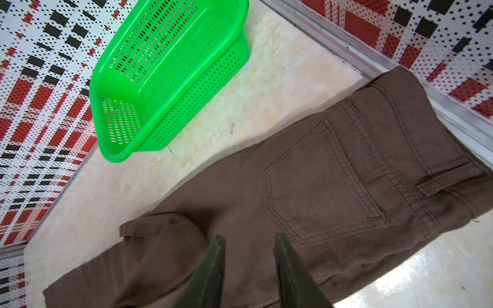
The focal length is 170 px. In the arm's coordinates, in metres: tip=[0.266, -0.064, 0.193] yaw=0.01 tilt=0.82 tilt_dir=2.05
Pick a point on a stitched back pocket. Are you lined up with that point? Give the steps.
Stitched back pocket: pixel (320, 181)
Where the gripper would land, going straight down: (299, 219)
Offset right in the picture ~ 0.031 m
Offset up in the picture ~ 0.049 m
Picture right, in the arm's axes = (cos(yaw), sin(yaw)) = (cos(0.01), sin(0.01)) = (1.000, 0.010)
Picture up, in the arm's axes = (-sin(yaw), cos(yaw)) = (-0.010, 1.000)
Move = offset right * picture right + offset up * picture up = 0.031 * (1.000, 0.010) + 0.049 * (-0.010, 1.000) = (0.031, 0.049) m
Target = tip + move = (0.266, -0.064) + (0.031, 0.049) = (0.297, -0.015) m
Distance to move = sqrt(0.031**2 + 0.049**2) = 0.058 m
Lined up (within 0.02 m)? 0.058 >= 0.02, so no
